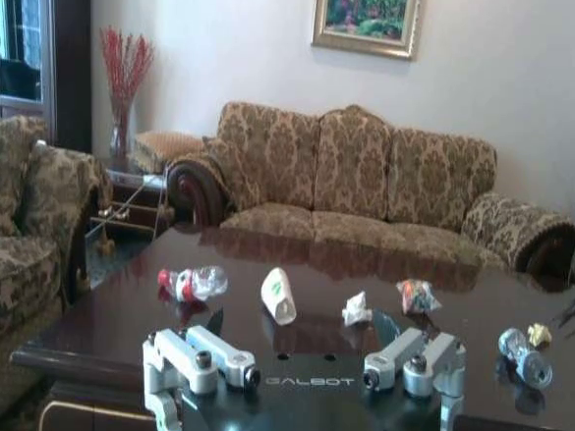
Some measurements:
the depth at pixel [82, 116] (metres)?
2.58 metres
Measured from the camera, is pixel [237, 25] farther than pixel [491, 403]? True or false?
True
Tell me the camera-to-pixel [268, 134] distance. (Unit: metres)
2.36 metres
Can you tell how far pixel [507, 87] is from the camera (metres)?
2.55 metres
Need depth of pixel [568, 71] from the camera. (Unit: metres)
2.52 metres
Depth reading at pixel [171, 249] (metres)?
1.09 metres
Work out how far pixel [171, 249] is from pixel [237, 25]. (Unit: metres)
1.93 metres
